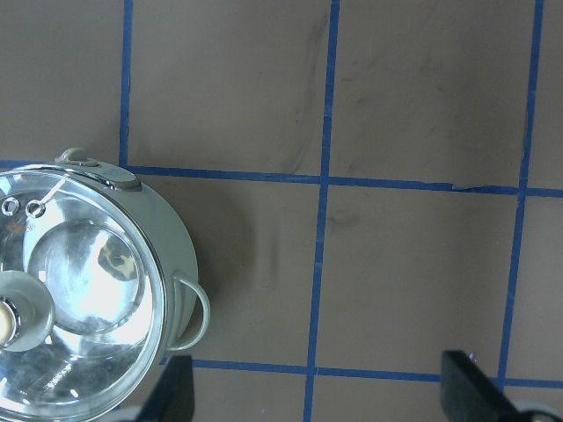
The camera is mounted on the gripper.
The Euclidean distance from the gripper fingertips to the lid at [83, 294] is 34.4 cm.
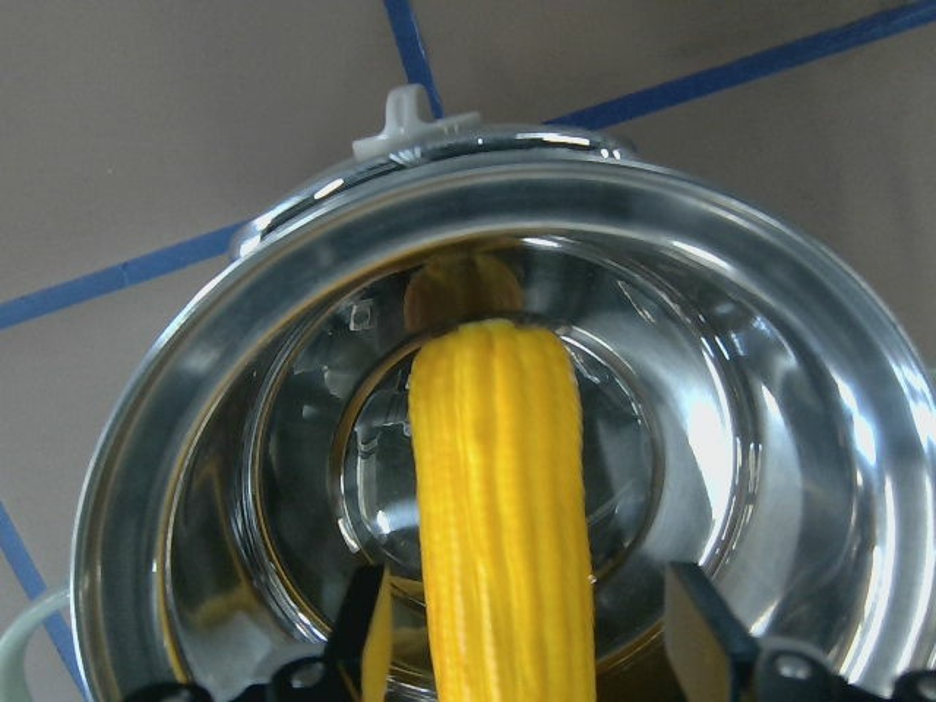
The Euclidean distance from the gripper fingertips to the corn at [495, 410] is 6.0 cm.
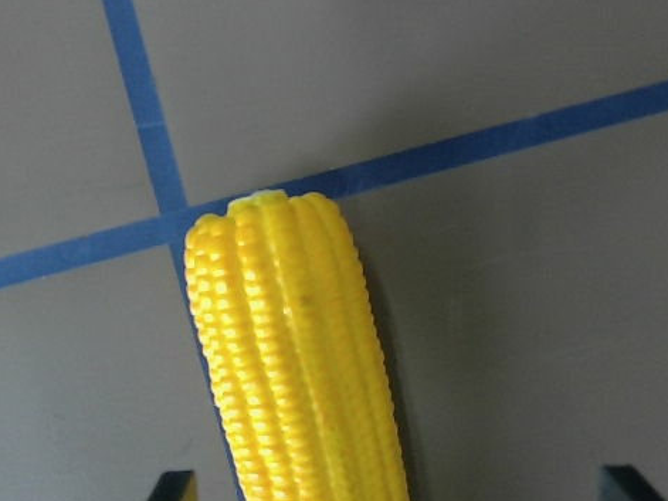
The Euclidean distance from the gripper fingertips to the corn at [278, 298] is 5.6 cm.
